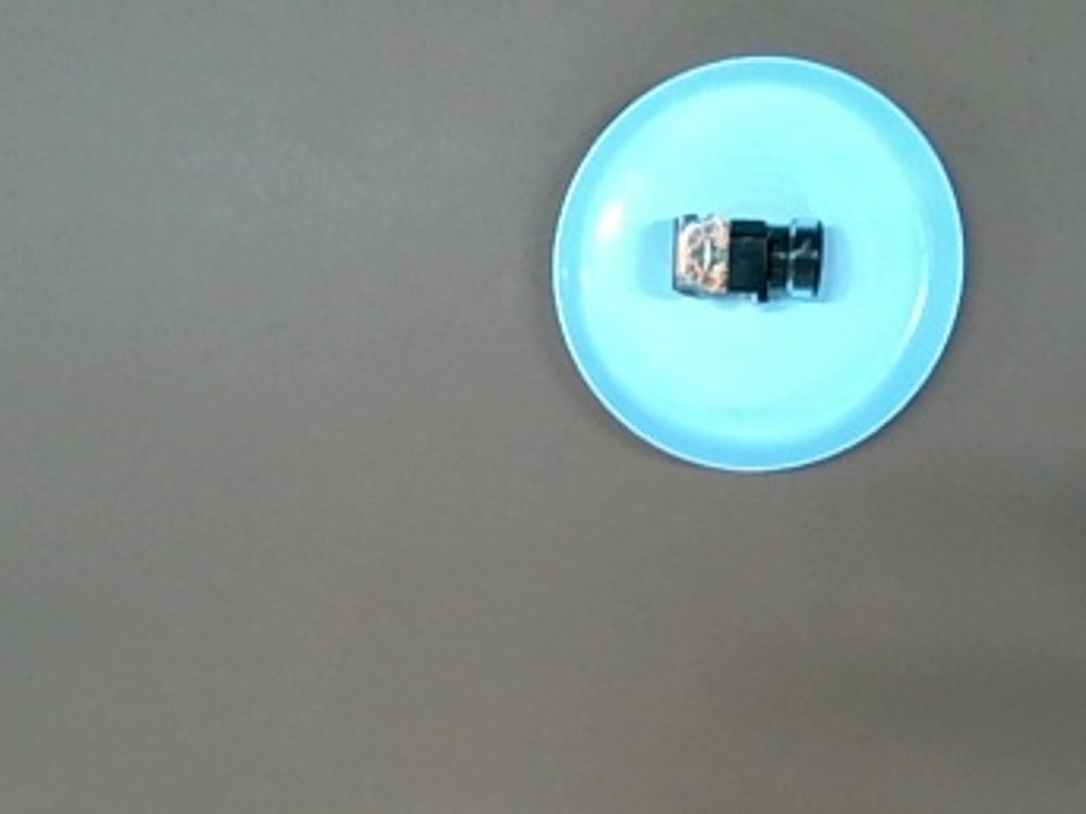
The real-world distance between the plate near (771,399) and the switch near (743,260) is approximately 2.7 in.
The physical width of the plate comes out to 7.3 in.
